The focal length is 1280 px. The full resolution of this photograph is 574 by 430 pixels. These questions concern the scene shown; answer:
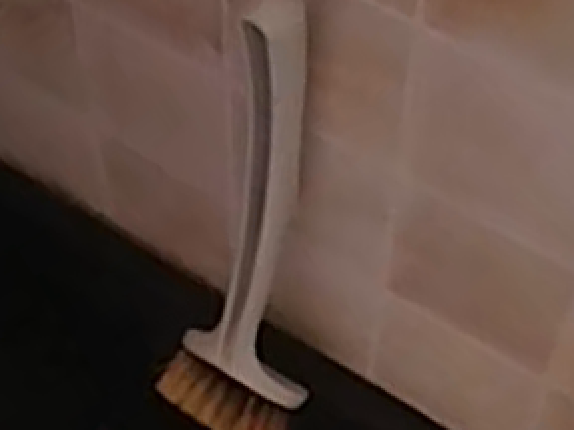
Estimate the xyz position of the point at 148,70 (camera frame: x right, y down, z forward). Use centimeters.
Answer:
(-5.8, -6.0, 53.6)

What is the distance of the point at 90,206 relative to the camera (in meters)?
0.62

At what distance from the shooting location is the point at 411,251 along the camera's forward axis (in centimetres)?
48.4

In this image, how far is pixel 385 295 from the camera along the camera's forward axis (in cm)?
51.7

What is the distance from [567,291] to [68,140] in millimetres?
256

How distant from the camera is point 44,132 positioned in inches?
23.31

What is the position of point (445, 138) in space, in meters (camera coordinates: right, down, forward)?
(0.053, -0.026, 0.428)

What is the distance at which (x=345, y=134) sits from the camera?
17.88 inches

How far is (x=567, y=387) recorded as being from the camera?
1.574ft

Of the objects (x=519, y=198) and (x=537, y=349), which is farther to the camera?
(x=537, y=349)

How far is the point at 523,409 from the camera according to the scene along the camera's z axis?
51.5 cm

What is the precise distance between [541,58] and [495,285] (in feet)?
0.40

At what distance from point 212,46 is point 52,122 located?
146 millimetres

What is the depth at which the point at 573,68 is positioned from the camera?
1.198 ft

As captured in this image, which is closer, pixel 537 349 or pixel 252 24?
pixel 252 24

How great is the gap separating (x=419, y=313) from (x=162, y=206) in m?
0.15

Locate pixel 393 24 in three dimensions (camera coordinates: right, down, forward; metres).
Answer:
(0.034, -0.060, 0.401)

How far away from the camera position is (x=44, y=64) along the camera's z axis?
0.55 meters

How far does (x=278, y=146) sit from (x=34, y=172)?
0.691ft

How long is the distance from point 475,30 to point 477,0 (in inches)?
0.49
